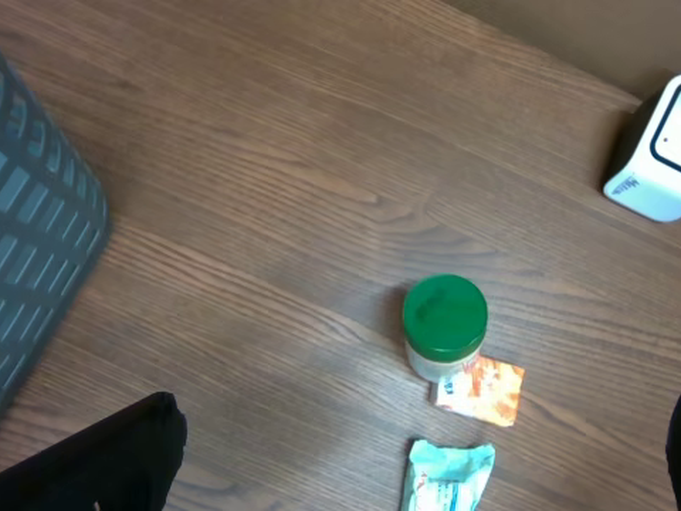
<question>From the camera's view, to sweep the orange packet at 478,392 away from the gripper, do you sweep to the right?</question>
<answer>yes</answer>
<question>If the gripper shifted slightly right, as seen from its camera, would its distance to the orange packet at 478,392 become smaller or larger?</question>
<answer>smaller</answer>
